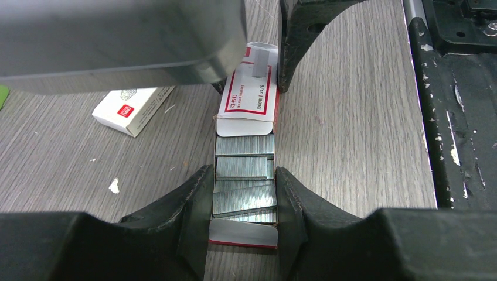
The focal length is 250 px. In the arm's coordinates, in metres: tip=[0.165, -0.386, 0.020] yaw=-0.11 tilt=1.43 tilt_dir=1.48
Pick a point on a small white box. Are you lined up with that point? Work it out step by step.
Small white box: at (126, 108)
Spot straight below the gripper: (244, 172)
Gap right in the picture ≈ -0.077 m
Gap up in the picture ≈ 0.043 m
Picture right, in the arm's axes = (cos(yaw), sin(yaw)) = (cos(-0.11), sin(-0.11)) = (0.994, -0.110)
Picture up, in the arm's axes = (-sin(yaw), cos(yaw)) = (0.110, 0.994)
Move = gap right × picture right + gap up × picture up = -0.077 × (0.994, -0.110) + 0.043 × (0.110, 0.994) = (-0.072, 0.051) m
New position = tip + move = (0.165, -0.386) + (-0.072, 0.051) = (0.093, -0.335) m
Distance to move = √((-0.072)² + 0.051²) = 0.088 m
Lined up (within 0.02 m)? 0.088 ≥ 0.02, so no
